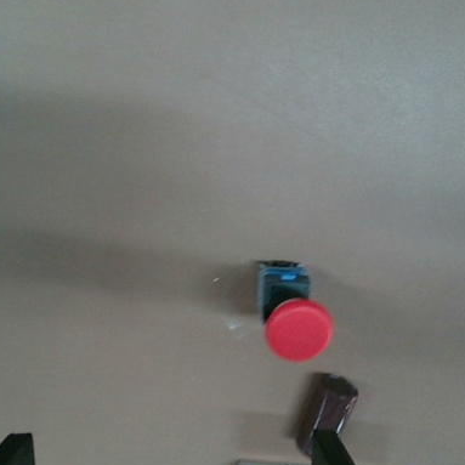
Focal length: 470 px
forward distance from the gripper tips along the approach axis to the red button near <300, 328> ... 10.5 centimetres
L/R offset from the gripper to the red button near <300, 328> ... Right 6.4 centimetres
